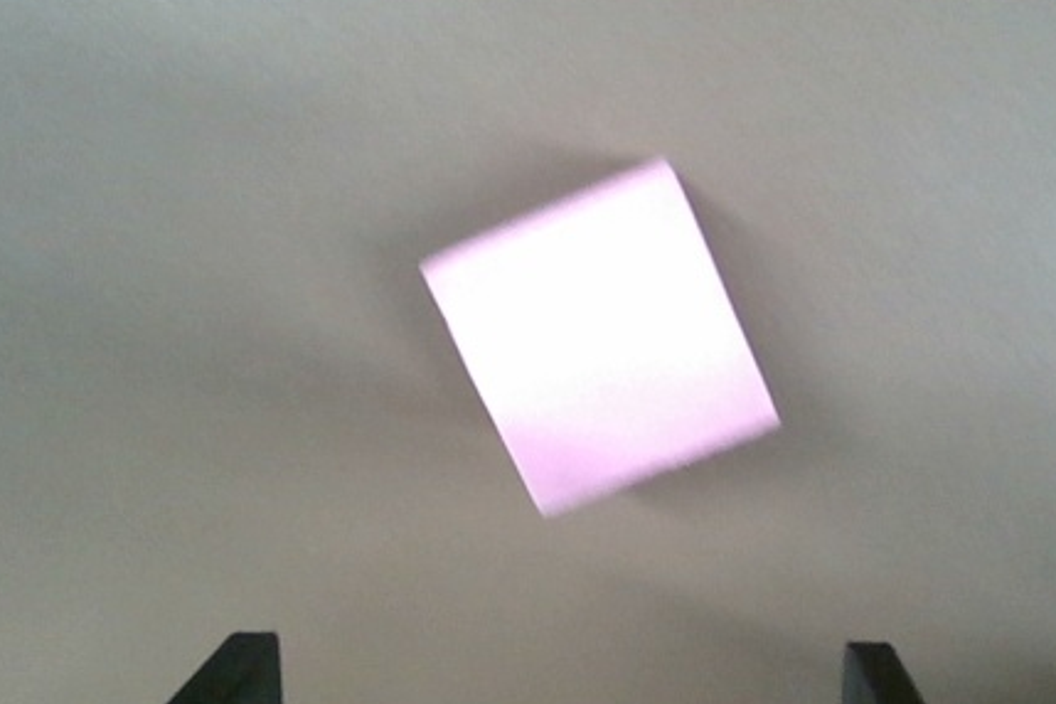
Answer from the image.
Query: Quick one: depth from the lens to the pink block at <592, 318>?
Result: 20.5cm
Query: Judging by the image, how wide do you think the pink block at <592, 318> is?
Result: 5.7cm
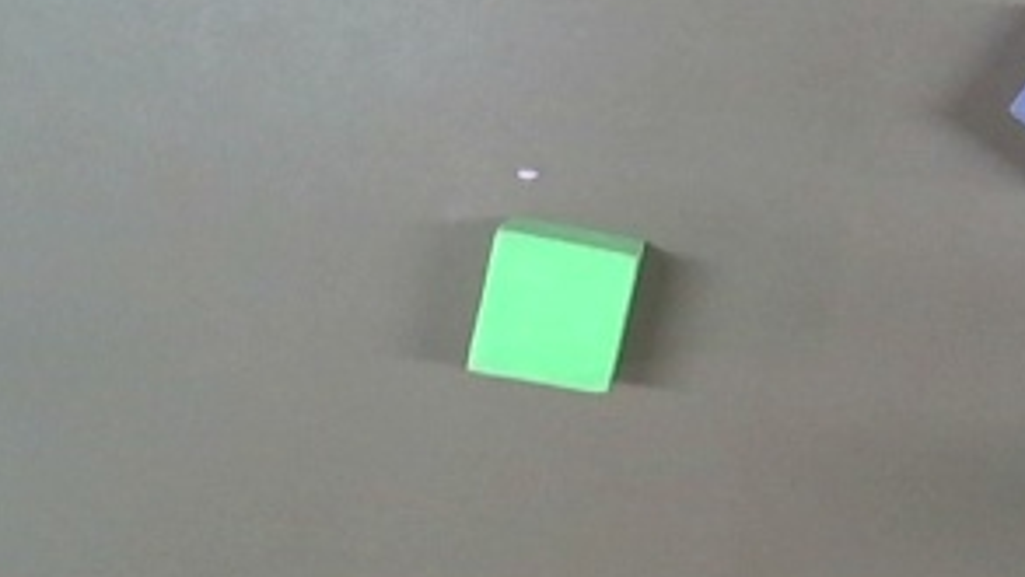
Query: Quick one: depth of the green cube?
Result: 55.9cm
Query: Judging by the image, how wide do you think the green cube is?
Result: 5.9cm
